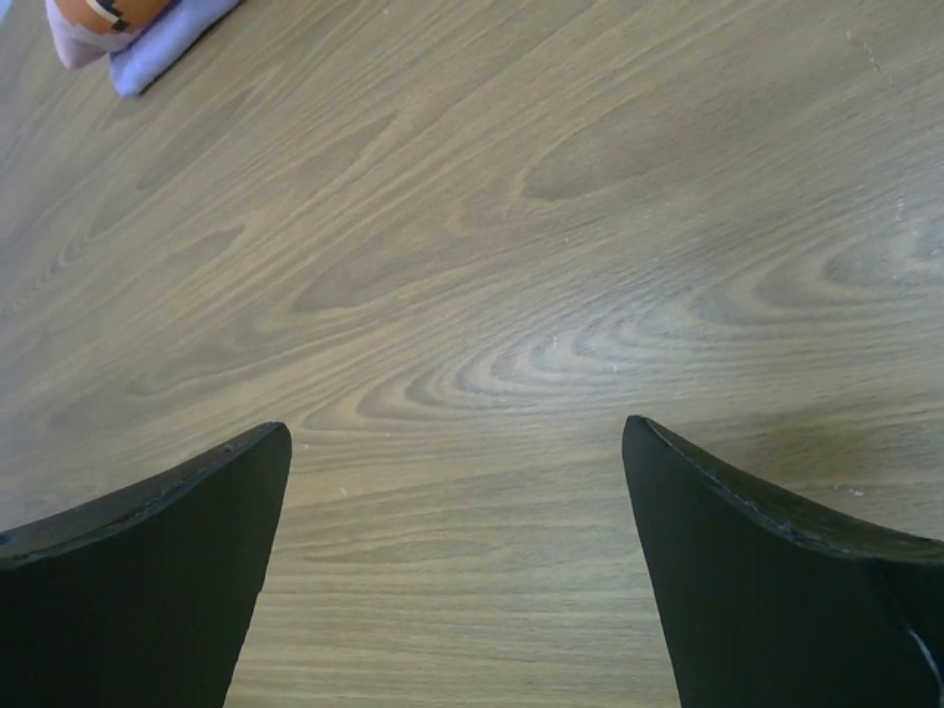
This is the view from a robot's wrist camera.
the lavender cloth near (185, 21) depth along approach from the jaw tips ... 321 mm
lateral gap from the gripper to the lavender cloth near (185, 21) ... 178 mm left
